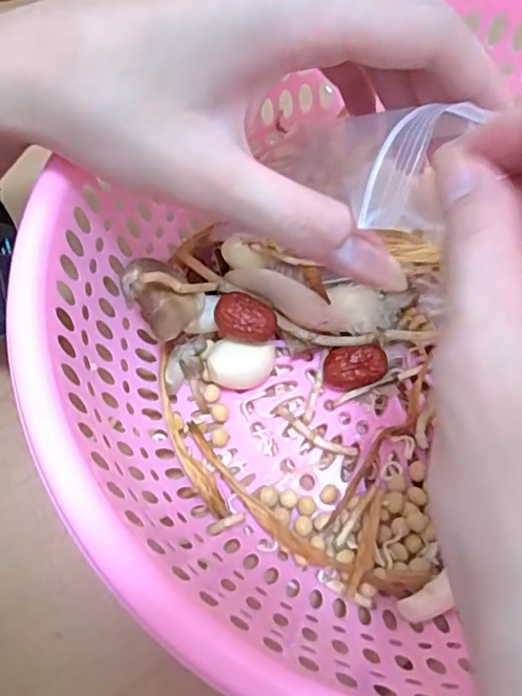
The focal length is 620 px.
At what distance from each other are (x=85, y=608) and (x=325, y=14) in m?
0.208

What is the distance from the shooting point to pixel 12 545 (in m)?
0.230

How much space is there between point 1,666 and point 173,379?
11.6 cm

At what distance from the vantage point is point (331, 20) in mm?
162

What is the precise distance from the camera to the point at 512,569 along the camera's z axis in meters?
0.109

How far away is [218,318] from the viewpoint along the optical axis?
242 millimetres

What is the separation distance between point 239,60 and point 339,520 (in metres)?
0.163

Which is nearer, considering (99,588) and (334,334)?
(99,588)

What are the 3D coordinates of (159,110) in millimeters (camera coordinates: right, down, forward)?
(-29, -67, 169)

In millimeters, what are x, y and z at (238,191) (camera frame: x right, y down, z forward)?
(-7, -46, 178)

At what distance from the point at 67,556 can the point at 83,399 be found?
7.5cm

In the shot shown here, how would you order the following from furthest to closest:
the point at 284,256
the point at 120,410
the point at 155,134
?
1. the point at 284,256
2. the point at 120,410
3. the point at 155,134

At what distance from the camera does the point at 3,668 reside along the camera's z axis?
0.703 feet

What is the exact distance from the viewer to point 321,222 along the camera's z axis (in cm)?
18.1

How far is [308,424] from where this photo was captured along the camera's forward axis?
25.2 centimetres

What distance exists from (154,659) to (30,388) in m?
0.109

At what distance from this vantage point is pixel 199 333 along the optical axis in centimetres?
25.7

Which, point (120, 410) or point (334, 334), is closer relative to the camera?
point (120, 410)

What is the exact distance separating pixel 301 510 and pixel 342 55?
15.9 cm

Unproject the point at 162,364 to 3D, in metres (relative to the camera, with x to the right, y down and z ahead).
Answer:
(-0.041, 0.006, 0.251)

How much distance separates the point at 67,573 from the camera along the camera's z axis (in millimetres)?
228

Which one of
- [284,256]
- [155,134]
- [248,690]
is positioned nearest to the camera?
[248,690]

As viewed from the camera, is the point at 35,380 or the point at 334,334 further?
the point at 334,334
